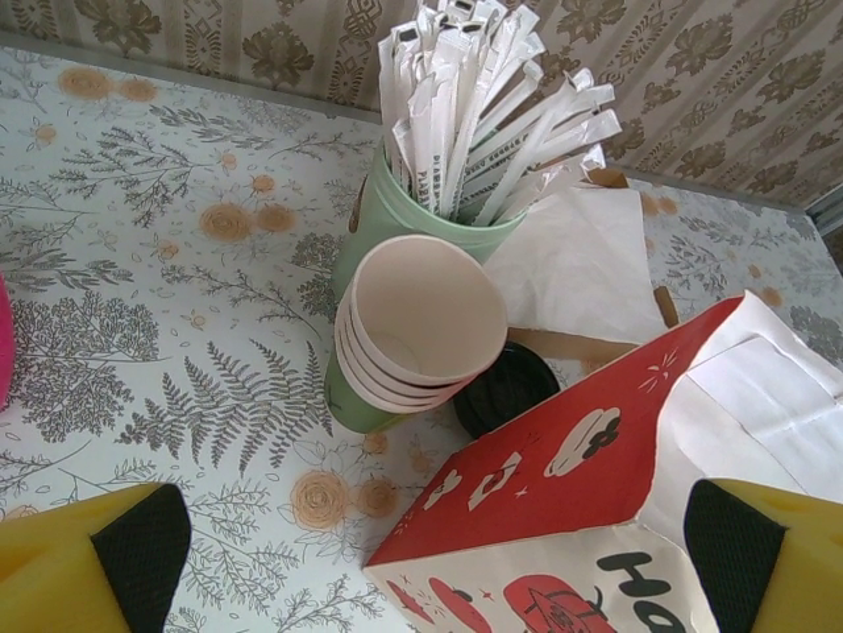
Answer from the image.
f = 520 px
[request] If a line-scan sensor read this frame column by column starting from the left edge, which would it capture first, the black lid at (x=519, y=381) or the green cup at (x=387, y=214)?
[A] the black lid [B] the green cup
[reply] [B] the green cup
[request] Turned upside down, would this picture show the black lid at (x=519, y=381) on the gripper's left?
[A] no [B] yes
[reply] [B] yes
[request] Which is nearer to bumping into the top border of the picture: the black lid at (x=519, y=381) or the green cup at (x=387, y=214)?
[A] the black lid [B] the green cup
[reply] [B] the green cup
